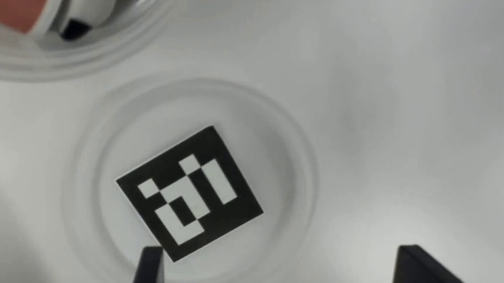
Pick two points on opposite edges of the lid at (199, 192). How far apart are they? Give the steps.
Actual size ≈ 12.7 cm
Endpoints: (76, 151), (308, 228)
Size in pixels = √((308 − 76)² + (228 − 151)²) = 244 px
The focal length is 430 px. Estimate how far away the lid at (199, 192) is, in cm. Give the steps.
Depth = focal length × actual size ÷ size in pixels = 430 × 12.7 ÷ 244 = 22.4 cm
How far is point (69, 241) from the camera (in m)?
0.227
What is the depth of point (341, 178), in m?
0.224
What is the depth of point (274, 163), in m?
0.218
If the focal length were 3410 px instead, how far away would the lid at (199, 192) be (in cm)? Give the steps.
Depth = focal length × actual size ÷ size in pixels = 3410 × 12.7 ÷ 244 = 177.5 cm
